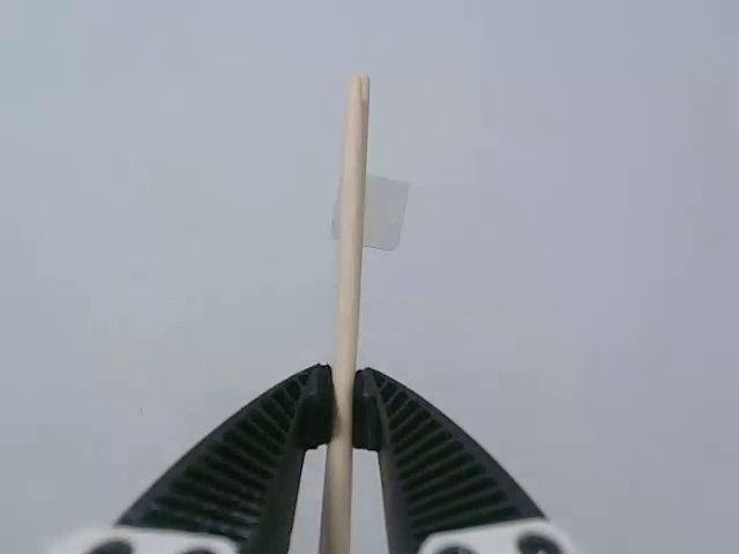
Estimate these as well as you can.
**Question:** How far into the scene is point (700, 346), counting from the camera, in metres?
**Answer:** 0.420 metres

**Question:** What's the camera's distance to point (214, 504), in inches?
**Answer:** 3.2 inches

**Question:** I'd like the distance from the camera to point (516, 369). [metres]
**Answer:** 0.422 metres

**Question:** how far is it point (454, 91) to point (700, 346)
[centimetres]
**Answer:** 28.6 centimetres

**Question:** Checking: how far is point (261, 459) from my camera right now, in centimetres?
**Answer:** 9.4 centimetres

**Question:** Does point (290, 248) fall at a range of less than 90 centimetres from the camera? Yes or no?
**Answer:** yes

